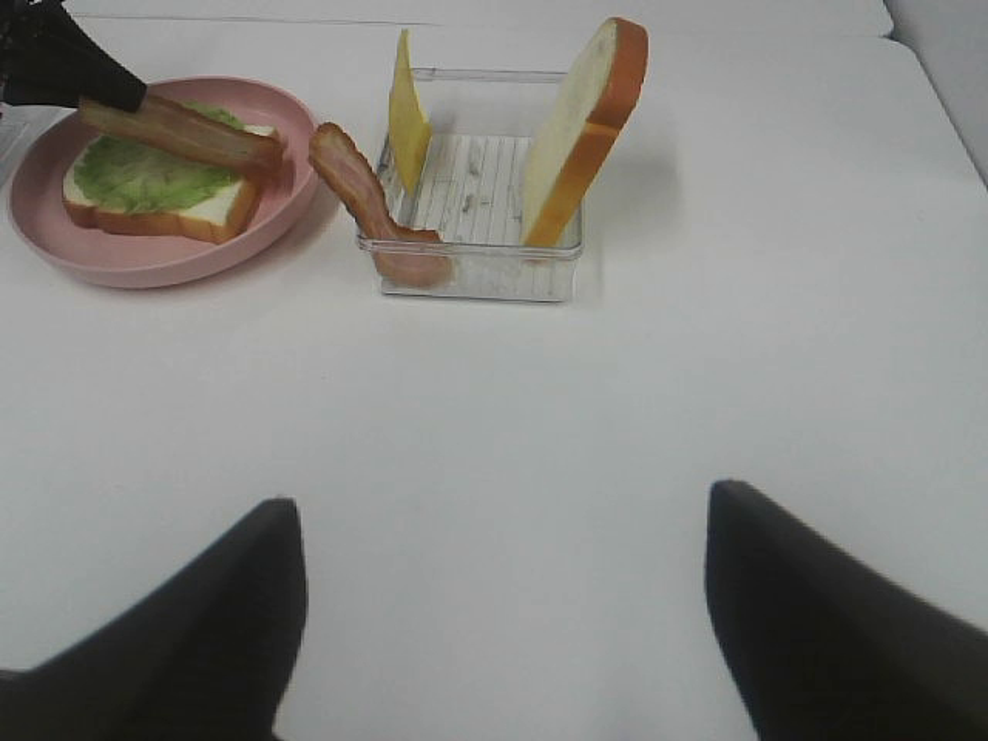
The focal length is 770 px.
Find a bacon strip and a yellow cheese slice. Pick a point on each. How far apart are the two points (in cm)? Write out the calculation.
Bacon strip: pixel (162, 124), depth ≈ 49.8 cm
Yellow cheese slice: pixel (409, 130), depth ≈ 54.0 cm
Offset in the image plane ≈ 15.3 cm
Depth offset = 54.0 - 49.8 = 4.2 cm
Straight-line distance = √(offset in the image plane² + depth offset²) = √(15.3² + 4.2²) = 15.9 cm
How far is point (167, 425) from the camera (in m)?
0.427
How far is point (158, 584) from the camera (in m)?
0.369
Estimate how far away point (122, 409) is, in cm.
43.4
